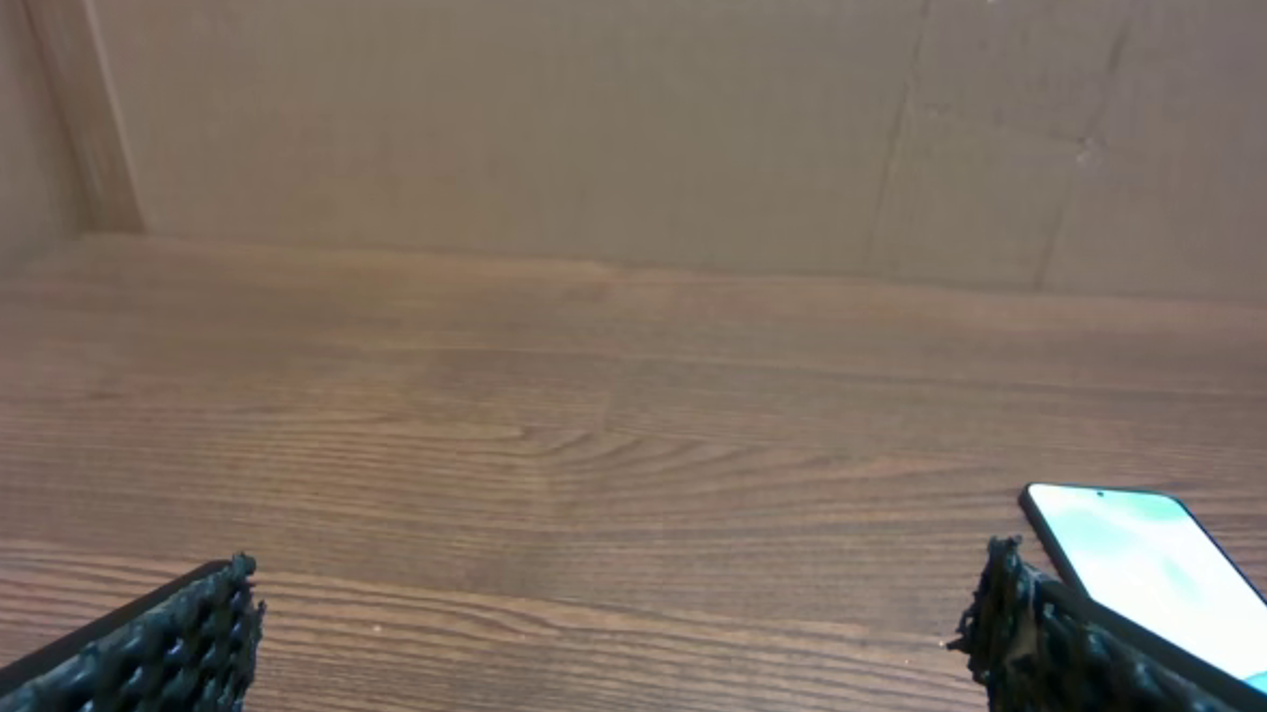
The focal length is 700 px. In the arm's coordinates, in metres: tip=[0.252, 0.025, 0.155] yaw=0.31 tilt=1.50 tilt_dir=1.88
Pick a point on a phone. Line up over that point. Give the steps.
Phone: at (1132, 547)
Where the gripper would land: below the picture
Error right in the picture ≈ 0.255 m
Error up in the picture ≈ 0.170 m
Picture right, in the arm's axes = (cos(yaw), sin(yaw)) = (cos(0.31), sin(0.31)) = (0.952, 0.305)
Picture up, in the arm's axes = (-sin(yaw), cos(yaw)) = (-0.305, 0.952)
Move = error right × picture right + error up × picture up = 0.255 × (0.952, 0.305) + 0.170 × (-0.305, 0.952) = (0.191, 0.240) m
Target = tip + move = (0.252, 0.025) + (0.191, 0.240) = (0.443, 0.265) m
Length of the move = √(0.191² + 0.240²) = 0.307 m
Lined up to begin with (within 0.02 m)? 0.307 ≥ 0.02, so no
